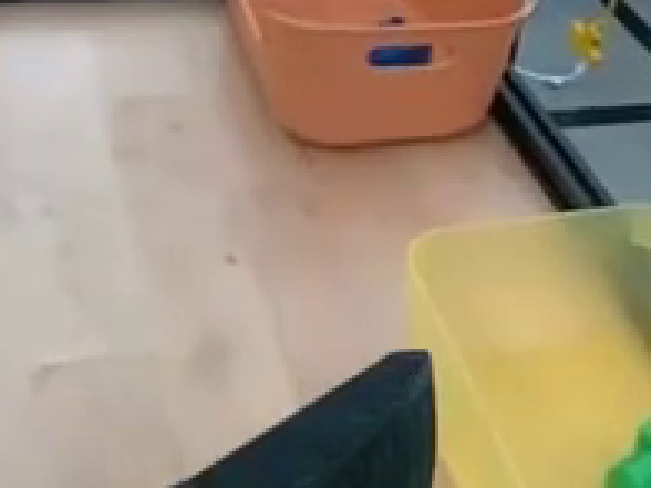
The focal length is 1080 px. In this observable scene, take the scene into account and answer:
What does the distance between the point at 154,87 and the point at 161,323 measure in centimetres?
18.8

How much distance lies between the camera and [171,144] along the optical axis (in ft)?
1.895

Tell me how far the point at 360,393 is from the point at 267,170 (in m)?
0.471

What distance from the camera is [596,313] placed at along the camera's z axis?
466mm

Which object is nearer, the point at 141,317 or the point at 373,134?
the point at 141,317

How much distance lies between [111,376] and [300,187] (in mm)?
146

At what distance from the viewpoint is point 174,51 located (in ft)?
2.134

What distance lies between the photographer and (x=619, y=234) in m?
0.445

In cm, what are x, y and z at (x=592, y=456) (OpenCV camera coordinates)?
(10.6, 8.5, 41.9)

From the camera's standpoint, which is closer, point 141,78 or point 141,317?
point 141,317

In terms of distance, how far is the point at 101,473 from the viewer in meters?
0.413

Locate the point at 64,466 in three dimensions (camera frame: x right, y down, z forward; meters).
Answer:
(-0.088, 0.078, 0.416)

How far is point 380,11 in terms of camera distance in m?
0.697

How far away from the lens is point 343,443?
0.085 metres

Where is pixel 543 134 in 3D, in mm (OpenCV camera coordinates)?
(117, -59, 571)

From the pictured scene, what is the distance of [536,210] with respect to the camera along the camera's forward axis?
545 millimetres

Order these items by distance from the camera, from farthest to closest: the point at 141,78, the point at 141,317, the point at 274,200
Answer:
the point at 141,78
the point at 274,200
the point at 141,317

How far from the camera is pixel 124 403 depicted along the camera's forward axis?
1.443ft

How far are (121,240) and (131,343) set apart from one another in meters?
0.067

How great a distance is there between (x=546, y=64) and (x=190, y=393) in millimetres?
2071

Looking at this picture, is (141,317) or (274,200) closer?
(141,317)

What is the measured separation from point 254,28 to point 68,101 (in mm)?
106

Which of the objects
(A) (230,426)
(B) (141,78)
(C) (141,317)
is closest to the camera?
(A) (230,426)
